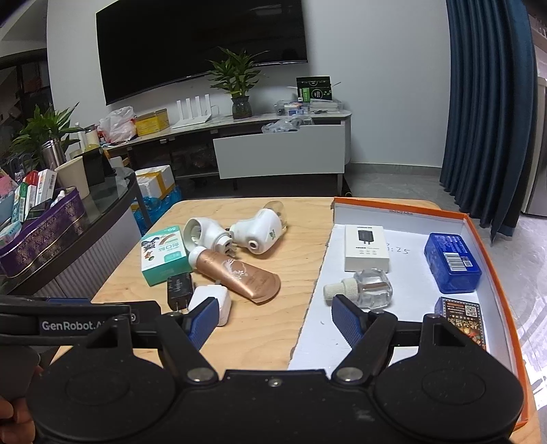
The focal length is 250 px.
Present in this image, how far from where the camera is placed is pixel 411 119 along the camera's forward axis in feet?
4.310

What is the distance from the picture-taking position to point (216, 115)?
1.424 m

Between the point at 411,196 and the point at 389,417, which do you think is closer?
the point at 389,417

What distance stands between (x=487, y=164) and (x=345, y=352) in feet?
4.100

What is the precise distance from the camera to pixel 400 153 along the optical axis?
1474mm

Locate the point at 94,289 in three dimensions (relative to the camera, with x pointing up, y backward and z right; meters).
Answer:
(-0.112, -0.459, -0.405)

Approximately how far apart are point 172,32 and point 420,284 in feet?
5.655

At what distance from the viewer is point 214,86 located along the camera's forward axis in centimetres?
115.9

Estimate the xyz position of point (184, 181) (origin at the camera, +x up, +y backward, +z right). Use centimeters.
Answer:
(35.4, -146.7, -55.7)

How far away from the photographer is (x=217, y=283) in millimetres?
297

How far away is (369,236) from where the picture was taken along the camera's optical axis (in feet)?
1.091

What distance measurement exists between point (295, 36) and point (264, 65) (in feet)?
0.834

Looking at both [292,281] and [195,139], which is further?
[195,139]

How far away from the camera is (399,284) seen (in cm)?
29.0

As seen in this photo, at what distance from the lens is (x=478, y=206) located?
100.0cm

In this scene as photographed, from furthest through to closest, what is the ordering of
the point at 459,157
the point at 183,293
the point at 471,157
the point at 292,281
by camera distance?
the point at 459,157, the point at 471,157, the point at 292,281, the point at 183,293

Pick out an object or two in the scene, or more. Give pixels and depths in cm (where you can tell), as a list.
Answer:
- blue box (451,261): 26.2 cm
- orange-rimmed tray (410,273): 30.1 cm
- glass bottle (369,285)
- white carton (367,248): 31.4 cm

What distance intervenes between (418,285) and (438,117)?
61.08 inches
